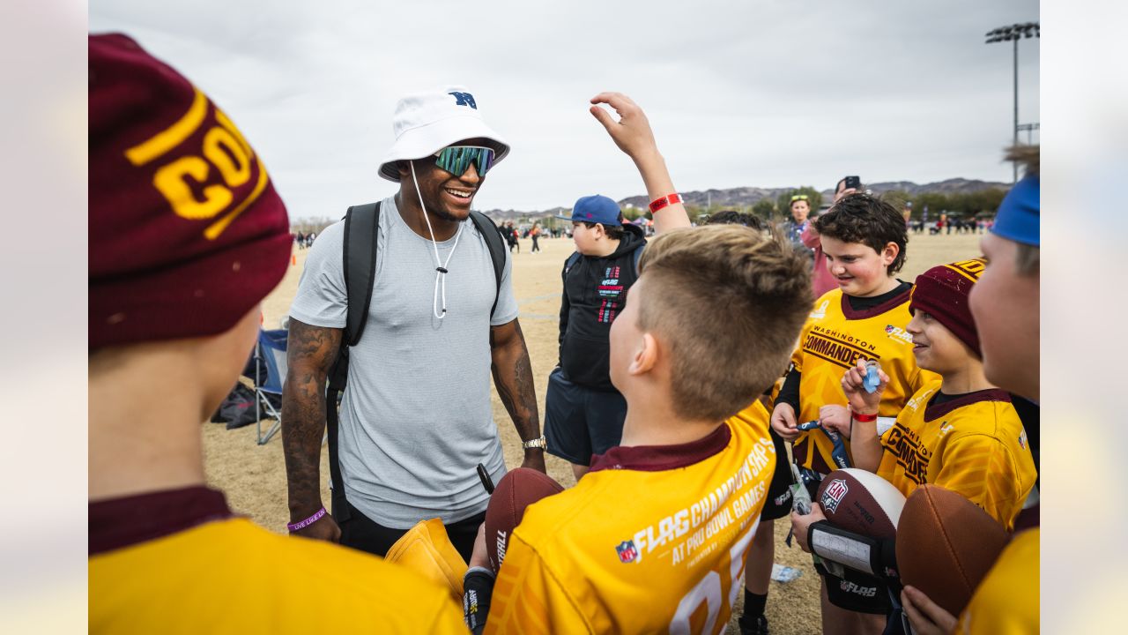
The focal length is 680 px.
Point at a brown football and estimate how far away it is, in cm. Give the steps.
Location: (946, 546)
Edges: (933, 485), (961, 611)
Size in pixels = √((961 − 933)² + (611 − 485)²) = 129 px
Actual size ≈ 16.7 cm
Distance from the camera = focal length × actual size ÷ size in pixels = 680 × 16.7 ÷ 129 = 88.0 cm
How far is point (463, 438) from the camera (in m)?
1.542
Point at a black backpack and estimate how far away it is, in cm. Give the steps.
Location: (359, 313)
Edges: (331, 511), (471, 212)
Size in pixels = √((471 − 331)² + (511 − 212)²) = 330 px
Actual size ≈ 71.0 cm
Distance from the camera = focal length × actual size ÷ size in pixels = 680 × 71.0 ÷ 330 = 146.3 cm
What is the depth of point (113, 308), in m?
0.594
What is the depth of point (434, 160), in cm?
149.5
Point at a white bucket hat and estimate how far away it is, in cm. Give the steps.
Location: (435, 127)
Edges: (383, 155), (480, 113)
Size in pixels = √((480 − 383)² + (155 − 113)²) = 106 px
Actual size ≈ 23.3 cm
Distance from the camera = focal length × actual size ÷ size in pixels = 680 × 23.3 ÷ 106 = 149.5 cm
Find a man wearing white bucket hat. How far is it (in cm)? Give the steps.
Location: (410, 345)
Edges: (379, 551), (450, 87)
Size in pixels = √((450 − 379)² + (551 − 87)²) = 469 px
Actual size ≈ 103.1 cm
Distance from the camera = focal length × actual size ÷ size in pixels = 680 × 103.1 ÷ 469 = 149.5 cm
